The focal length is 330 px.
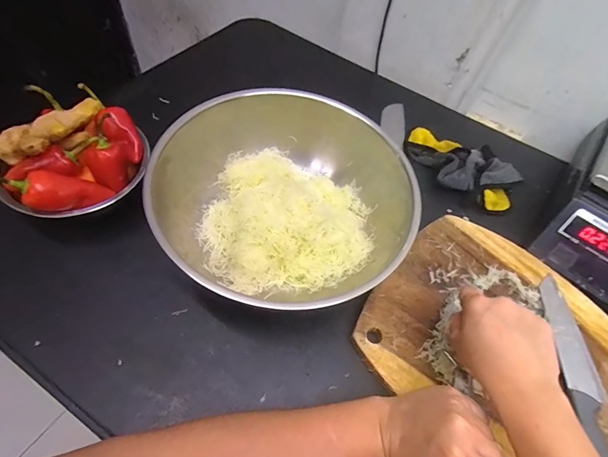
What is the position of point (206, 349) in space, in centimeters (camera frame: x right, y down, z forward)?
(-11.3, 14.0, 38.1)

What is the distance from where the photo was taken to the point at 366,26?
678 mm

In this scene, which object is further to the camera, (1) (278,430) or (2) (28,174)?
(2) (28,174)

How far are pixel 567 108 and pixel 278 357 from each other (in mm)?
687

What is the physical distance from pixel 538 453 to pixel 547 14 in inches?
25.55

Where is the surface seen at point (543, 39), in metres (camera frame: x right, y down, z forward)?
(0.418, -0.329, 0.574)

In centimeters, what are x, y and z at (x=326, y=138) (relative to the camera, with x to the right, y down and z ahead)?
(3.4, -13.6, 50.0)

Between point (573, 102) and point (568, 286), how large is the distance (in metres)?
0.377

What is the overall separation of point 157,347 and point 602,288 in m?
0.579

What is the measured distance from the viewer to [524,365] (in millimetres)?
275

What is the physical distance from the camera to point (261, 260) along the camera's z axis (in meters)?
0.406

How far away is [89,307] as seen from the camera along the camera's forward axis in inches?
15.24

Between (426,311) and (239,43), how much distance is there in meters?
0.665

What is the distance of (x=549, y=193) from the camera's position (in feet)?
1.860

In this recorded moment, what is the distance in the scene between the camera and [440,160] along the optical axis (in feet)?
1.845

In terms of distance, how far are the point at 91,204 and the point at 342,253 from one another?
0.310 m

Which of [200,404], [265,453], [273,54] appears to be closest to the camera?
[265,453]

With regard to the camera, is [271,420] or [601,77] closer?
[271,420]

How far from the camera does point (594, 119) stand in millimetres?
604

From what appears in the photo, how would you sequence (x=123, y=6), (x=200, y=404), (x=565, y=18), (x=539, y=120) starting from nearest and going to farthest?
1. (x=200, y=404)
2. (x=565, y=18)
3. (x=539, y=120)
4. (x=123, y=6)

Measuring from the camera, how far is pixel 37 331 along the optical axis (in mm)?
362

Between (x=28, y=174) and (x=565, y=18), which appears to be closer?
(x=28, y=174)

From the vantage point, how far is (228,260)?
428 mm
